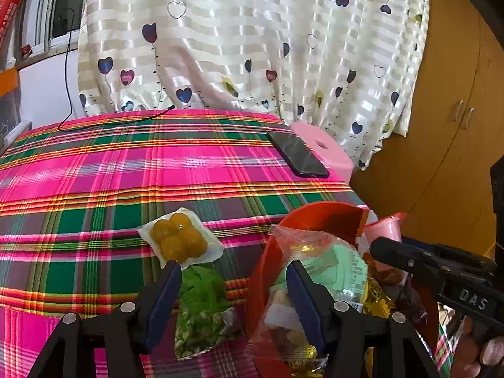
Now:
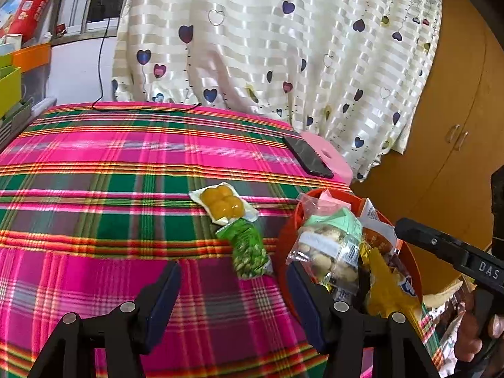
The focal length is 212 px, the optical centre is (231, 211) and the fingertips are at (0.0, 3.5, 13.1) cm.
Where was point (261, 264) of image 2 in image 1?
[214, 332]
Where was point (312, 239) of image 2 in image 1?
[281, 315]
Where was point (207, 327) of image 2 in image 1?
out of view
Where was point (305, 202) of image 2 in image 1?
[280, 237]
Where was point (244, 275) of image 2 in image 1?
[186, 353]
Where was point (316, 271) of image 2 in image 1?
[288, 351]
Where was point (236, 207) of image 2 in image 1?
[193, 243]
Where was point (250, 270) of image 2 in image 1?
[197, 344]
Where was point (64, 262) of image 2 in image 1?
[20, 319]
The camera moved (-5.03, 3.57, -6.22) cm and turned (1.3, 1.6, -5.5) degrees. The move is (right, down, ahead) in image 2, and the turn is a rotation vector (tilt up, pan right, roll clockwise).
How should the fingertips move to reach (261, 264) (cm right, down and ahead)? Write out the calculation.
In image 1: (214, 332)
Lens distortion: too large to triangulate
Depth by eye ≈ 18.6 cm
Right of the camera ≈ 2.7 cm
Down from the camera ≈ 4.8 cm
From the fingertips = (right, down, depth) − fingertips = (2.7, 4.8, 18.6) − (0.0, 3.5, 13.1) = (2.7, 1.3, 5.5) cm
Would the fingertips close on that exact spot? no
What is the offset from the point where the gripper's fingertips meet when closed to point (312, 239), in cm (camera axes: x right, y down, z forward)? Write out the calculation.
In image 1: (281, 315)
Lens distortion: large, but it mostly cancels out here
Without the rotation = (281, 315) rotated by (-1.3, -1.6, 5.5) degrees = (265, 325)
Shift in y = 325 − 239 = 86 px
Pixels from centre = 325 − 211 = 114 px
Depth = (focal length × move down − pixels from centre × move ahead) / shift = (212 × 3.57 − 114 × (-6.22)) / 86 = (756.84 − (-709.08)) / 86 = 1465.92 / 86 = 17.0 cm
Right of the camera ≈ 6.9 cm
Down from the camera ≈ 2.4 cm
From the fingertips = (right, down, depth) − fingertips = (6.9, 2.4, 17.0) − (0.0, 3.5, 13.1) = (6.9, -1.1, 3.9) cm
Would the fingertips close on that exact spot? no
